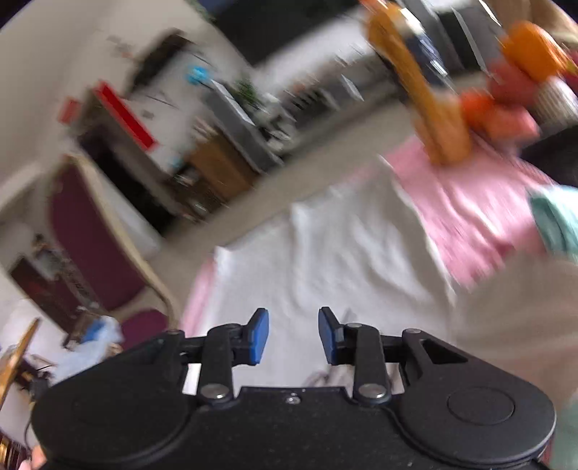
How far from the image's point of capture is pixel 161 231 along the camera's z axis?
343.2 cm

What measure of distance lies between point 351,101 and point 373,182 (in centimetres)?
169.0

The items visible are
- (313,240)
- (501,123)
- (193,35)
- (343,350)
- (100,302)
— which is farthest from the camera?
(193,35)

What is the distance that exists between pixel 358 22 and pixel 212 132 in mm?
1531

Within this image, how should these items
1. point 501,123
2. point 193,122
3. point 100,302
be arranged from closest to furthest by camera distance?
point 501,123
point 100,302
point 193,122

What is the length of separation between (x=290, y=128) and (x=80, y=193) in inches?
74.11

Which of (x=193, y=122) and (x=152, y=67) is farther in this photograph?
(x=193, y=122)

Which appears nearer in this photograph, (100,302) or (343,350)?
(343,350)

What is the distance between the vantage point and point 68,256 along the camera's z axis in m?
0.636

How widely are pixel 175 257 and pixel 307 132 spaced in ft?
5.864

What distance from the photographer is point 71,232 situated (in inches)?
22.55

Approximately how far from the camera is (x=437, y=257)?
277 millimetres

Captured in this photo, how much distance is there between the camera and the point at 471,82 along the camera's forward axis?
4.487 ft

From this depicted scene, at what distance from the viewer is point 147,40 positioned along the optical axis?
1632mm

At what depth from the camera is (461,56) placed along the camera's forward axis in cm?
137.3

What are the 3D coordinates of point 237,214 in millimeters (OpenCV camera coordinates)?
(-493, -312, 2244)

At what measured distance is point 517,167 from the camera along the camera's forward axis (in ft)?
0.850

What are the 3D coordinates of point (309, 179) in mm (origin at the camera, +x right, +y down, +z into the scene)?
(95, -491, 1812)

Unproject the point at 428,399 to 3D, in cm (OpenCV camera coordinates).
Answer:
(3.1, 3.4, 5.0)

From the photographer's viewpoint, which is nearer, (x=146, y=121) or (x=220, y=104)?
(x=220, y=104)

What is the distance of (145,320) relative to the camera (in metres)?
0.594

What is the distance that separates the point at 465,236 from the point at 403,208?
0.122m

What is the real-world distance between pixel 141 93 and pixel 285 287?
8.786ft
